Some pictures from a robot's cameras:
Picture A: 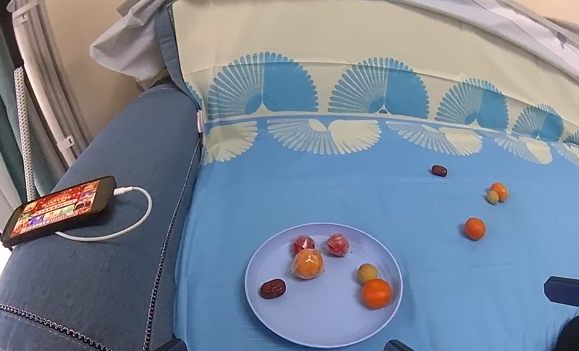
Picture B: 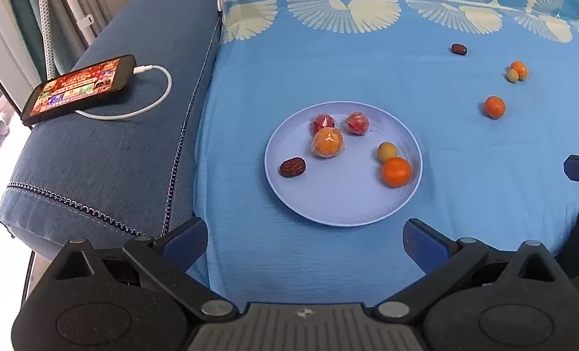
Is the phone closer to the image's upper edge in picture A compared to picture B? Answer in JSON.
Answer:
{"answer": "no"}
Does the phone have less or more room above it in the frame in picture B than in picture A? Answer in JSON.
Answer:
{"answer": "less"}
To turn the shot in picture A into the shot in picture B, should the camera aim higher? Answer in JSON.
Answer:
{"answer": "no"}
